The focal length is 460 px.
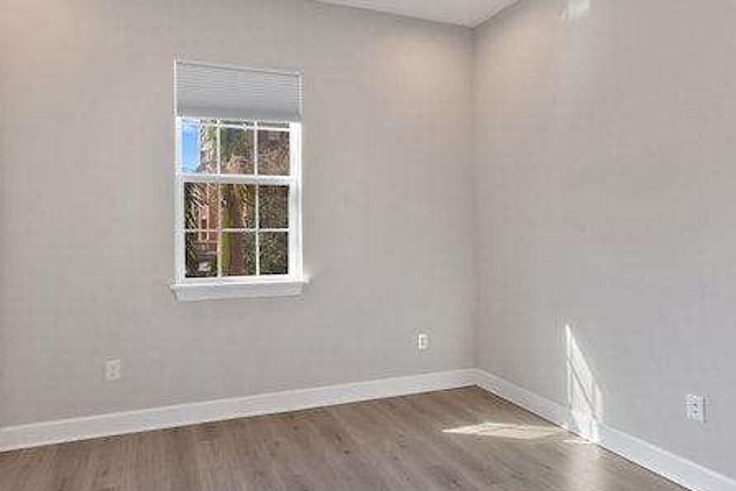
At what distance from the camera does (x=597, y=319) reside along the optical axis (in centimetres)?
283

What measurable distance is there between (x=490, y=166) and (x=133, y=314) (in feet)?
8.89

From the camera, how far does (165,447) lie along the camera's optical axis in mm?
2516

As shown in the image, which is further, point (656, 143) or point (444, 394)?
point (444, 394)

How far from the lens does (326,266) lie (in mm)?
3222

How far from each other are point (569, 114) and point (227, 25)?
222 centimetres

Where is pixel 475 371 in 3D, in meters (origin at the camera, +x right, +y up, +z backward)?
(0.82, -0.99, -3.77)

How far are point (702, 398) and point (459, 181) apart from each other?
199 centimetres

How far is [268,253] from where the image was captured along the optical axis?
3.14 m

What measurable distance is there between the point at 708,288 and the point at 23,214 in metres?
3.51

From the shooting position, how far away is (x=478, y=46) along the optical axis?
3.66m

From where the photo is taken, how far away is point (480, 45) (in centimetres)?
364

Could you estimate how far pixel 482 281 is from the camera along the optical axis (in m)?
3.73

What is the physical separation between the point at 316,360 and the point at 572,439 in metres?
1.62

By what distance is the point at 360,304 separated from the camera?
3.36 m

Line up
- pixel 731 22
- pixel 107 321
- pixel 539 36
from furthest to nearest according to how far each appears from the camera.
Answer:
pixel 539 36
pixel 107 321
pixel 731 22

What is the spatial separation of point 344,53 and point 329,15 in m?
0.28

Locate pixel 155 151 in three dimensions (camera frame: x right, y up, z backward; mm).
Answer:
(-1323, 581, -2697)

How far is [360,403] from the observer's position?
3306mm

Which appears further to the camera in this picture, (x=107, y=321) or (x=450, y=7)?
(x=450, y=7)

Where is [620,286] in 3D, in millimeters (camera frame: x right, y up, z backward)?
(1358, -219, -2702)

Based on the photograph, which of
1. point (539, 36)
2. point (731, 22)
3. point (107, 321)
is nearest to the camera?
point (731, 22)
